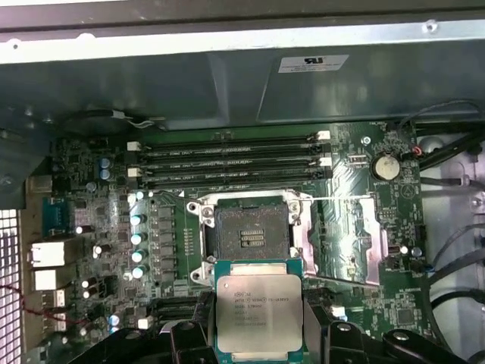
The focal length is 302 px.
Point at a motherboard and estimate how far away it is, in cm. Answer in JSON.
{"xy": [345, 190], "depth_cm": 24.8}
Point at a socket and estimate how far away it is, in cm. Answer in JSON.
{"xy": [252, 235], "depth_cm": 24.3}
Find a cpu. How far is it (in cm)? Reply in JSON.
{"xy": [258, 315], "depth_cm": 14.9}
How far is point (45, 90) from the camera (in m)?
0.14
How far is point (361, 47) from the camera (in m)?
0.10
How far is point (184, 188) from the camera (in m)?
0.24
